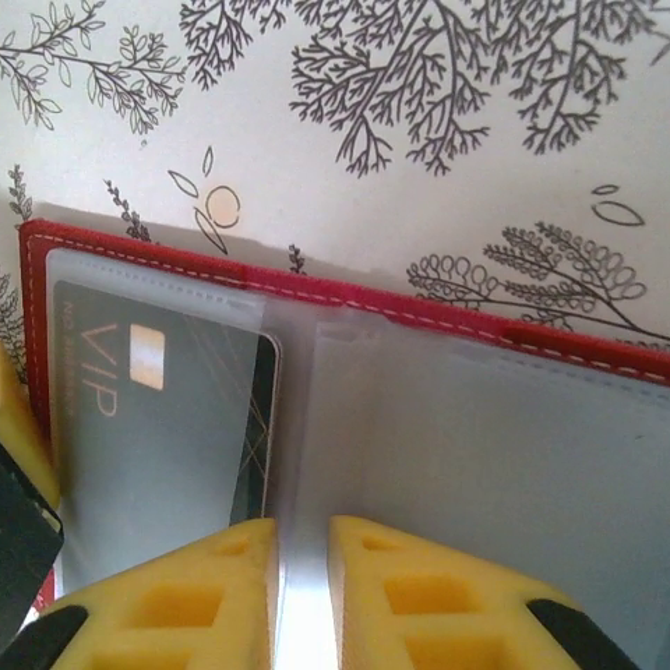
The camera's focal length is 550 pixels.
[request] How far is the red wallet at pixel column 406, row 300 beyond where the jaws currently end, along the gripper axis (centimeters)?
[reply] 0.9 cm
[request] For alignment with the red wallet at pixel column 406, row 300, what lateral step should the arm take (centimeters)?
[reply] right: 1.6 cm
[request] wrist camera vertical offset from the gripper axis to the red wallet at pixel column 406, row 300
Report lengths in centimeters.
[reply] up: 4.1 cm
